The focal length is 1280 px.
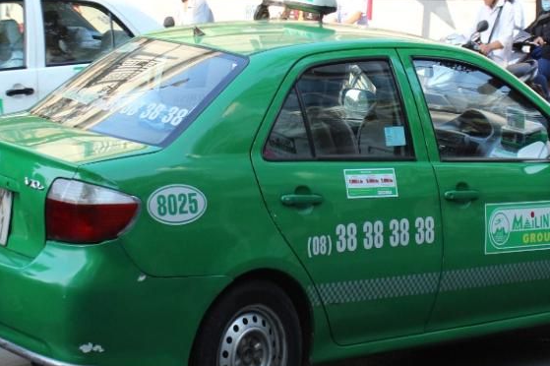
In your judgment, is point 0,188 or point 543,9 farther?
point 543,9

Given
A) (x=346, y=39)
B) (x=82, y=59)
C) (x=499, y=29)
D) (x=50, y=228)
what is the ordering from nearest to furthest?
(x=50, y=228) → (x=346, y=39) → (x=82, y=59) → (x=499, y=29)

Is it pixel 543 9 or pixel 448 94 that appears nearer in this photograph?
pixel 448 94

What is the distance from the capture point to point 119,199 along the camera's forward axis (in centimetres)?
483

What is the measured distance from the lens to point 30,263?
4.97 m

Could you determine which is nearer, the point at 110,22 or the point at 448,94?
the point at 448,94

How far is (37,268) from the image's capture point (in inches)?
193

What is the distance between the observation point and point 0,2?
9.50 metres

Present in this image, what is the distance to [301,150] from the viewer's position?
5.42 m

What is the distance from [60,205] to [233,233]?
69 centimetres

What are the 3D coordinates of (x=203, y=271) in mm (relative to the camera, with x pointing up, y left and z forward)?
(-344, 280, 5012)

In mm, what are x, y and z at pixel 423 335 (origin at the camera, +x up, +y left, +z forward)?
(-698, -682, 5866)

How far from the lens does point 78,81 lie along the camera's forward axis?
6.17 m

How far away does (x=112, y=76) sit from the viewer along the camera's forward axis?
5.94 meters

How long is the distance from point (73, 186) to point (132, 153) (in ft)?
0.92

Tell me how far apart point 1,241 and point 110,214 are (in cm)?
62

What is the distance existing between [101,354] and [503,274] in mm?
2101

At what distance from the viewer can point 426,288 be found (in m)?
5.76

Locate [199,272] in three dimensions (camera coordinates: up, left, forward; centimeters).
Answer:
(-35, 29, 500)

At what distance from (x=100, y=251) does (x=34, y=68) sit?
504cm

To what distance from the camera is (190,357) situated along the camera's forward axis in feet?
16.8

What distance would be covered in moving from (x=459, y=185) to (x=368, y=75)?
66 centimetres

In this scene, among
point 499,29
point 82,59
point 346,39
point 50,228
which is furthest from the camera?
point 499,29
